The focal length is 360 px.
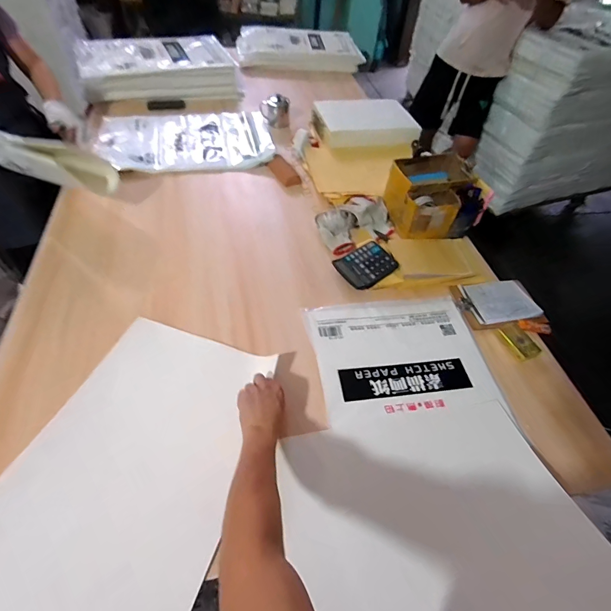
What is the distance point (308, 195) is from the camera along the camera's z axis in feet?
3.78

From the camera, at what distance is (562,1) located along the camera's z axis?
161.8 cm

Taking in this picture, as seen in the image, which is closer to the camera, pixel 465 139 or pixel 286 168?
pixel 286 168

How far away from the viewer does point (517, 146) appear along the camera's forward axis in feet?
6.59

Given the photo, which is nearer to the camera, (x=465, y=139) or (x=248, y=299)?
(x=248, y=299)

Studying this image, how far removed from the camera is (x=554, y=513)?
58.0cm

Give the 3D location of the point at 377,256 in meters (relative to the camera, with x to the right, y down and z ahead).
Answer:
(0.191, -0.130, 0.958)

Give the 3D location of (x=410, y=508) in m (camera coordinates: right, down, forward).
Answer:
(0.185, 0.358, 0.633)

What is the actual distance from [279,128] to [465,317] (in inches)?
42.43

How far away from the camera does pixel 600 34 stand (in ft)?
5.64

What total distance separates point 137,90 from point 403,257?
4.177ft

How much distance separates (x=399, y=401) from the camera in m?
0.74

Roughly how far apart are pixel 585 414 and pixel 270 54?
6.215 ft

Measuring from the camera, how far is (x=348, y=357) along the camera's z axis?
0.79 meters

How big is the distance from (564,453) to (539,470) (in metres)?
0.14

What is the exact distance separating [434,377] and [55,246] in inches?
38.94

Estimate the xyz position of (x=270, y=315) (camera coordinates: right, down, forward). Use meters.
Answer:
(-0.086, 0.025, 0.872)

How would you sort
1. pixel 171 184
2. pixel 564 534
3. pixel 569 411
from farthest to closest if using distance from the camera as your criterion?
pixel 171 184, pixel 569 411, pixel 564 534

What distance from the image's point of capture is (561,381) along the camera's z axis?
0.81 metres

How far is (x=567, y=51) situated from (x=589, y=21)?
13.38 inches

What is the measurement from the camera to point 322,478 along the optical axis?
640mm

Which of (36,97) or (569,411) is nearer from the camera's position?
(569,411)

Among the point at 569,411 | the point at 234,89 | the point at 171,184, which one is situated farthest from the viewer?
the point at 234,89
